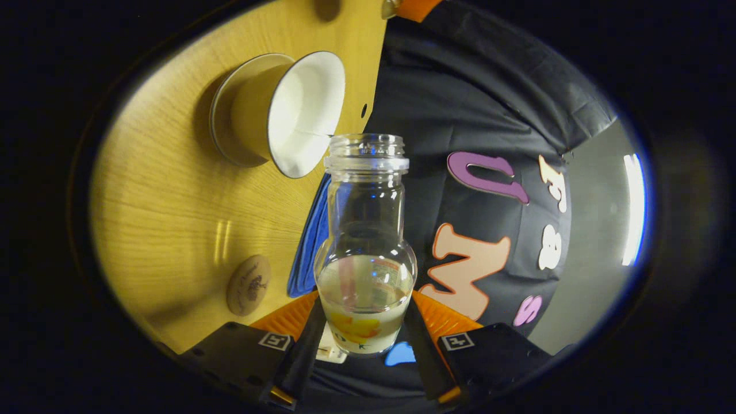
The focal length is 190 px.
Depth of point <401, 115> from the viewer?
roughly 24 in
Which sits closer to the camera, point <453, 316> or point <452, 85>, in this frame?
point <453, 316>
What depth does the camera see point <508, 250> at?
roughly 20 in
